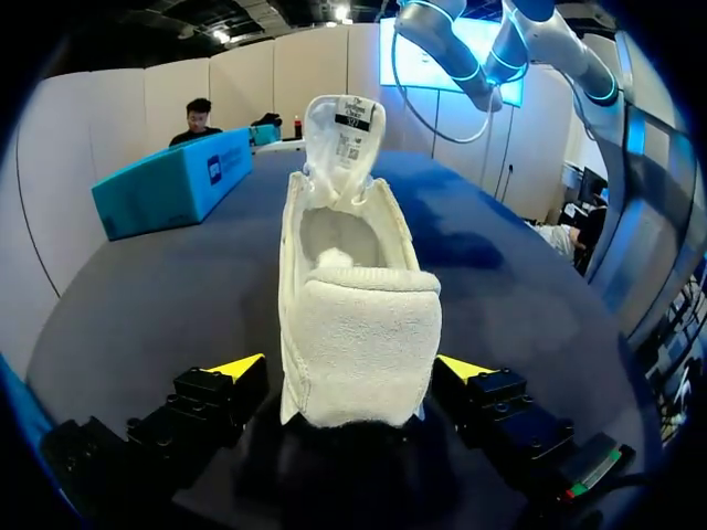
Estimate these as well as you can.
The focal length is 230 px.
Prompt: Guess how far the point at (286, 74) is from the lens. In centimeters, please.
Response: 158.5 centimeters.

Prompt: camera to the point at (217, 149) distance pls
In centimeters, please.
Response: 37.7 centimeters.

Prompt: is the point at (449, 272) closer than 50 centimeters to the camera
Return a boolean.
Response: True

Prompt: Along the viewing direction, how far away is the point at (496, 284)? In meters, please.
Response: 0.238 meters.

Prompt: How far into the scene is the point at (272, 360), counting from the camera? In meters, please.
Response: 0.163 meters.

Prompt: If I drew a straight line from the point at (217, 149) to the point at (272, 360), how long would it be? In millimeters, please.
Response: 440 millimeters.

